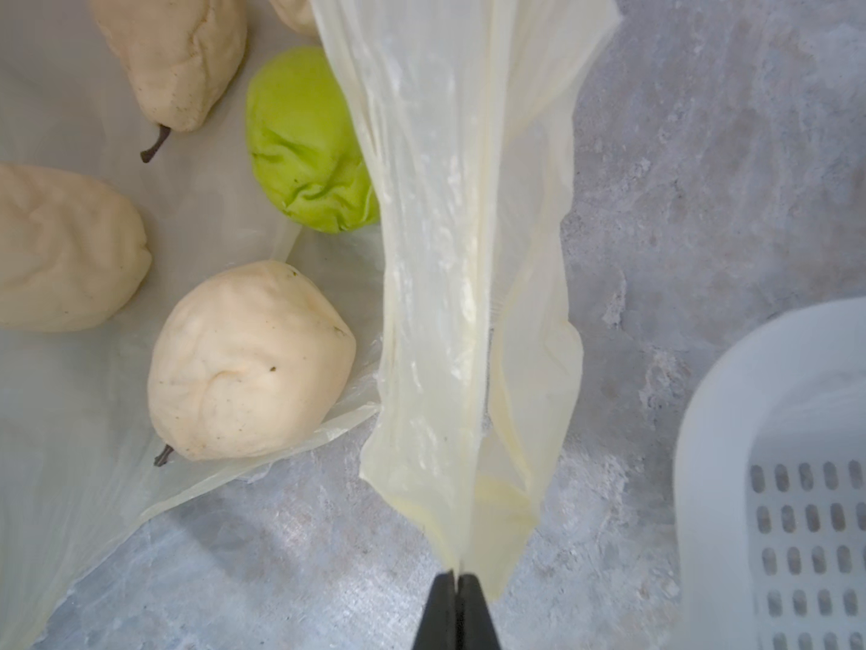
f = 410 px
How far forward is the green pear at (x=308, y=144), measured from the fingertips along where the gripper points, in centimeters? Around 12.1 cm forward.
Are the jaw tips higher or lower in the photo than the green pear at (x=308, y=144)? In the photo, the jaw tips appear lower than the green pear at (x=308, y=144).
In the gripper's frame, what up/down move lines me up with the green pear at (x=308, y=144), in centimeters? It's 8.9 cm up in the gripper's frame.
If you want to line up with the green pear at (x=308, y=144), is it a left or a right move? Left, I think.
